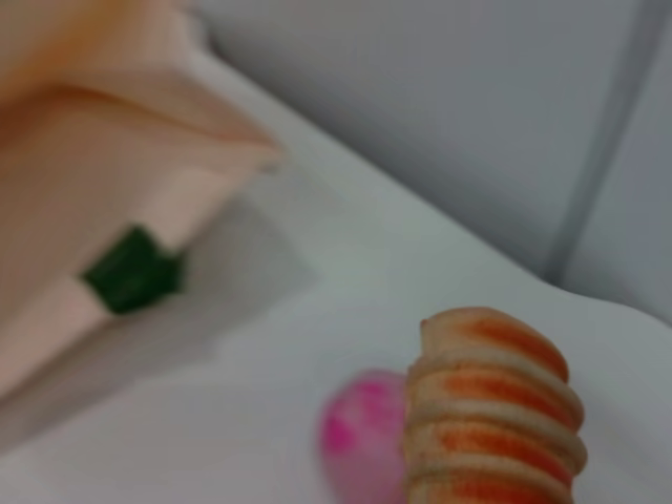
(1) Camera-to-point (492, 265) range? Measure in m.
Solution: 0.37 metres
(2) How far from the camera would you say point (250, 470) is? Measure in m.
Solution: 0.28 metres
(3) I want to know how far point (64, 380) is from the camera. Measure in m.
Solution: 0.30 metres
(4) Find the depth of point (534, 35). Measure in m.
Solution: 0.31 metres
(5) Is distance camera to point (260, 414) smaller than 0.13 metres? True or false?
Solution: False
(6) Under 0.2 metres from the camera, point (227, 403)? True or false?
Solution: False
(7) Say the depth of point (623, 132). Measure in m.
Solution: 0.31 metres
